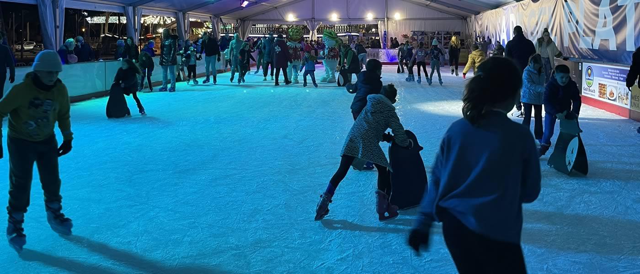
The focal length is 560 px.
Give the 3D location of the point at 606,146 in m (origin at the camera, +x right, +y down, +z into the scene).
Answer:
(3.05, 0.10, 5.93)

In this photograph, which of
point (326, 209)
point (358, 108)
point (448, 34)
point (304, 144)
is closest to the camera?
point (326, 209)

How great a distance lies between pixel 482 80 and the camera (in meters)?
1.51

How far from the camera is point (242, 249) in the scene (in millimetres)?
3023

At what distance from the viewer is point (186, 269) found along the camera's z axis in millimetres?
2738

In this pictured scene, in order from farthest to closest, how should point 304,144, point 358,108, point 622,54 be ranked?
point 622,54 > point 304,144 > point 358,108

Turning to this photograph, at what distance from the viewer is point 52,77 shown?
2.91 meters

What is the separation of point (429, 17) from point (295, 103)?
17655 mm

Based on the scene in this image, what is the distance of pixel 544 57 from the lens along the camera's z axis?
10.6 m

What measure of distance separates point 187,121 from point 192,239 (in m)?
4.95

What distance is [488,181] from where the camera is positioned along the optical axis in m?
1.49

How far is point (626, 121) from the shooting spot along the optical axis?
25.4 ft

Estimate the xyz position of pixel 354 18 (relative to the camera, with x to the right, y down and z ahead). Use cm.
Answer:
(166, -571, 2678)

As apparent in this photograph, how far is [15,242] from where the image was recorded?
294cm

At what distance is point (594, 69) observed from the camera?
9.51 m

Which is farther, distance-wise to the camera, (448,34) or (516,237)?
(448,34)

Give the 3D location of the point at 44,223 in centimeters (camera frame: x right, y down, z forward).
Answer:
(-170, 53, 343)

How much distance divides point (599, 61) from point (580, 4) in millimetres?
1620

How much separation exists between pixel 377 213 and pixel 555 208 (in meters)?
1.22

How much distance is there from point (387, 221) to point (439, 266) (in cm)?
76

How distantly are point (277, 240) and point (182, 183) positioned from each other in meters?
1.59

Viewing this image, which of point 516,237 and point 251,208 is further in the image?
point 251,208

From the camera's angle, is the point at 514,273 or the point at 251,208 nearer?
the point at 514,273
